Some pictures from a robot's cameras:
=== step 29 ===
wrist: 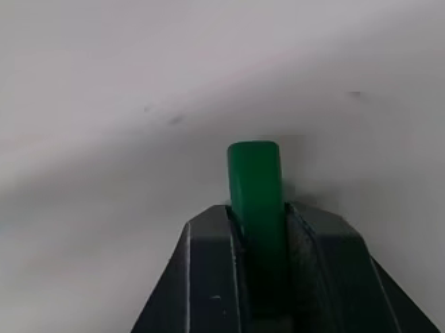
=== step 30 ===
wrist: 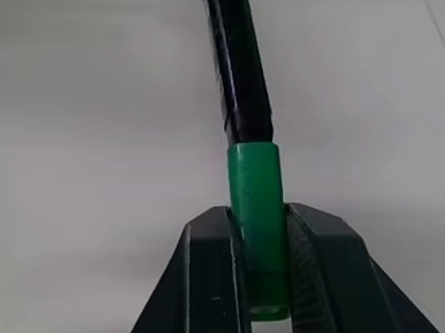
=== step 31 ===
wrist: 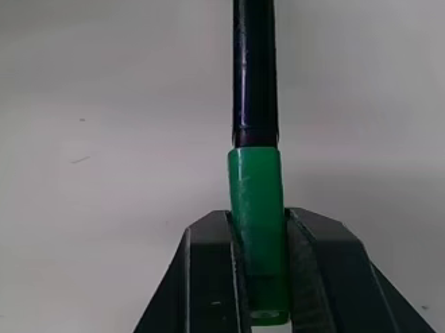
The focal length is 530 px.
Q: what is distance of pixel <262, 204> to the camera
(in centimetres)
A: 9.6 cm.
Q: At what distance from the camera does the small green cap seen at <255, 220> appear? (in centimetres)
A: Approximately 9.5 cm.
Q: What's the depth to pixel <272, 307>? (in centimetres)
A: It's 8.9 cm away.
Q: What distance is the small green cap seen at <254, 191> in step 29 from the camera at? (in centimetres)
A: The depth is 9.4 cm.
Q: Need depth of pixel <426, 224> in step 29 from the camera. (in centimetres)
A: The depth is 10.5 cm.
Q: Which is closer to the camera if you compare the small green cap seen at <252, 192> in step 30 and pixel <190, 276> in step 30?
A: Looks like pixel <190, 276> in step 30.
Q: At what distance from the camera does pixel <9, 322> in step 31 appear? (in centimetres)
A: Approximately 17.8 cm.
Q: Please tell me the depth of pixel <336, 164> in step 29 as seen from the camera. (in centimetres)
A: Maybe 11.2 cm.
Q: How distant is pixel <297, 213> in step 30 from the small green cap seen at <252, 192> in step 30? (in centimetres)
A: They're about 1.0 cm apart.
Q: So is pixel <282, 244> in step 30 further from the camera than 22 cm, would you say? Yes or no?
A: no
